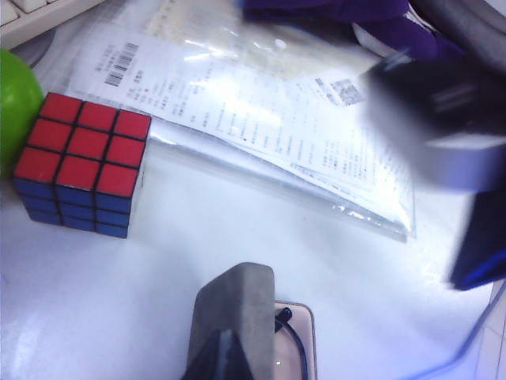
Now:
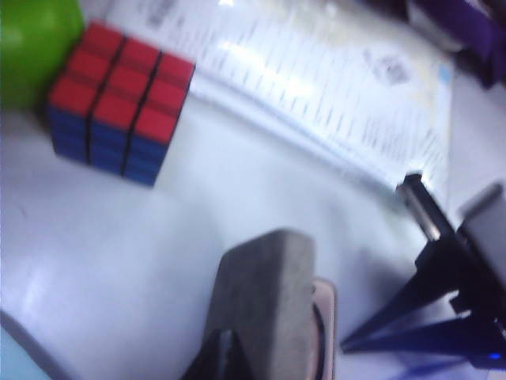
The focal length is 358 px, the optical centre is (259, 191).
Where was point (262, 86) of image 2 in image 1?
[223, 125]
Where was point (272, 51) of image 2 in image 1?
[229, 91]
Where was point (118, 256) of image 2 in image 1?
[98, 307]
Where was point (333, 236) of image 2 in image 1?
[306, 258]
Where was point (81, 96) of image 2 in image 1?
[45, 165]
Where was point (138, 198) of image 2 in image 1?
[113, 248]
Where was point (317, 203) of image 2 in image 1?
[288, 229]
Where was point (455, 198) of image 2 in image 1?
[421, 208]
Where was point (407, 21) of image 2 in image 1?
[358, 43]
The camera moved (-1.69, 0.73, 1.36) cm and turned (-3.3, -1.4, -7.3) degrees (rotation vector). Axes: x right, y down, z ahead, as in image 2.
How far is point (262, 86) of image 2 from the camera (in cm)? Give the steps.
Same point in image 1: (223, 125)
Lens distortion: small
Corrected for the turn = (223, 125) rotated by (3.3, 1.4, 7.3) degrees = (241, 100)
Parallax in x = 241 - 262 = -21 px
Pixels from centre = 241 - 259 = -18 px
Depth = (focal length * move right - pixels from centre * move ahead) / parallax = (358 * (-1.69) - (-18) * 1.36) / (-21) = (-605.02 - (-24.48)) / (-21) = -580.54 / (-21) = 27.6 cm
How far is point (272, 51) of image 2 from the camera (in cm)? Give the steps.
Same point in image 1: (229, 91)
Lens distortion: small
Corrected for the turn = (229, 91) rotated by (3.3, 1.4, 7.3) degrees = (252, 66)
Parallax in x = 252 - 272 = -20 px
Pixels from centre = 252 - 259 = -7 px
Depth = (focal length * move right - pixels from centre * move ahead) / parallax = (358 * (-1.69) - (-7) * 1.36) / (-20) = (-605.02 - (-9.52)) / (-20) = -595.5 / (-20) = 29.8 cm
